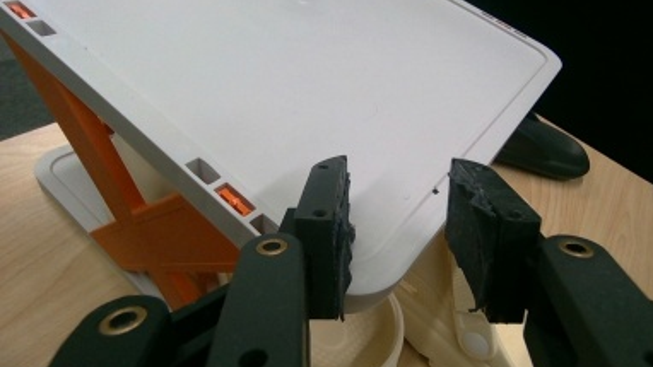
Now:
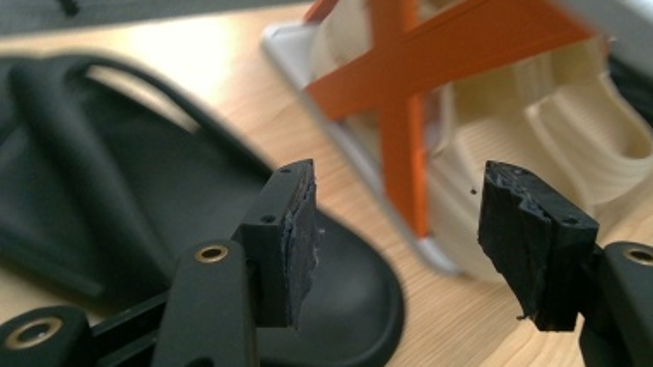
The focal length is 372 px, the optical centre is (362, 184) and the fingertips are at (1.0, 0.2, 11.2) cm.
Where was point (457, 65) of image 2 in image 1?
[186, 259]
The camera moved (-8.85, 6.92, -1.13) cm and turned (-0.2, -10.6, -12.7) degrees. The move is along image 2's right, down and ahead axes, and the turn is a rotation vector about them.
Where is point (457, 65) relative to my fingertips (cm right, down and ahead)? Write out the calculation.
In image 1: (186, 259)
Lens distortion: small
Corrected for the turn = (186, 259) rotated by (0.2, 10.6, 12.7) degrees = (253, 222)
Shift in x = 253 - 457 = -204 px
Pixels from centre = 253 - 362 = -109 px
Depth = (focal length * move right - pixels from centre * move ahead) / shift = (372 * (-8.85) - (-109) * (-1.13)) / (-204) = (-3292.2 - 123.17) / (-204) = -3415.37 / (-204) = 16.7 cm
Right of the camera = (x - centre x) * depth / focal length = (457 - 362) * 16.7 / 372 = 4.3 cm
Down from the camera = (y - centre y) * depth / focal length = (65 - 184) * 16.7 / 372 = -5.3 cm
From the fingertips = (right, down, depth) - fingertips = (4.3, -5.3, 16.7) - (1.0, 0.2, 11.2) = (3.3, -5.5, 5.5) cm
Between the fingers? no
